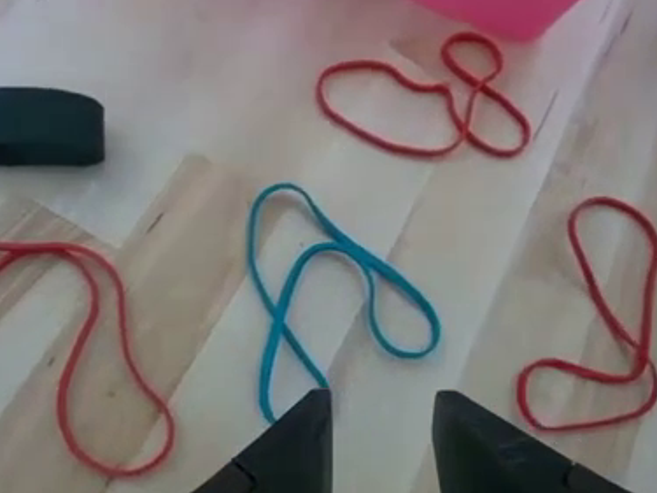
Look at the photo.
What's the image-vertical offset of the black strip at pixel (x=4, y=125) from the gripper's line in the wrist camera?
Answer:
Up by 2.0 inches.
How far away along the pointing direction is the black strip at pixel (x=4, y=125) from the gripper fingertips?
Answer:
4.0 inches.
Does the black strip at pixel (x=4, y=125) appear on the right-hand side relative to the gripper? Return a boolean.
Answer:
False
